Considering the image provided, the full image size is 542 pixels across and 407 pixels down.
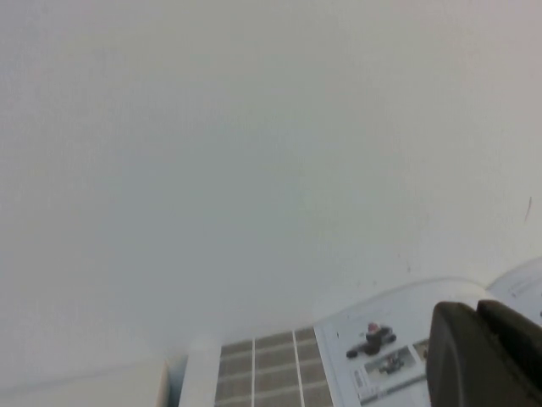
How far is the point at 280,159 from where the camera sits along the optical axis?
0.549 metres

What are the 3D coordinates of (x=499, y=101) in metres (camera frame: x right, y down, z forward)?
(0.247, -0.117, 0.552)

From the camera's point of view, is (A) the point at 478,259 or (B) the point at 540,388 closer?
(B) the point at 540,388

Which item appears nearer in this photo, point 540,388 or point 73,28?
point 540,388

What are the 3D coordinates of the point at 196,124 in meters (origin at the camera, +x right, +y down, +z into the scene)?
(-0.074, -0.088, 0.525)

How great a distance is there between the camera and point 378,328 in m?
0.586

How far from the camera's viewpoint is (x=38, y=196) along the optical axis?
0.537 meters

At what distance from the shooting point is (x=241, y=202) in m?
0.563

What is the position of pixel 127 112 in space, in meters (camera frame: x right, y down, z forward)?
(-0.141, -0.098, 0.515)

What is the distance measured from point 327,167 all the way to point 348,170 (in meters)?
0.025

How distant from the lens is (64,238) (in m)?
0.556

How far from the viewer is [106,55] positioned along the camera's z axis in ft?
1.621

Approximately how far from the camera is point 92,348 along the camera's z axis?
2.002 feet

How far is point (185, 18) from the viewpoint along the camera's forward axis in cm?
48.6

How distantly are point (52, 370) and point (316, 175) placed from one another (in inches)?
15.28

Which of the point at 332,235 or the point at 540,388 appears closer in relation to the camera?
the point at 540,388

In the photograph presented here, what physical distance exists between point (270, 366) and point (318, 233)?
0.158 meters

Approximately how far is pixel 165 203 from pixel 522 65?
40.5cm

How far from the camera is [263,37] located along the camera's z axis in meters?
0.499

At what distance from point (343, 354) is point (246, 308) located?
0.127 m

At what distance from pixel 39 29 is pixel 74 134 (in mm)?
101
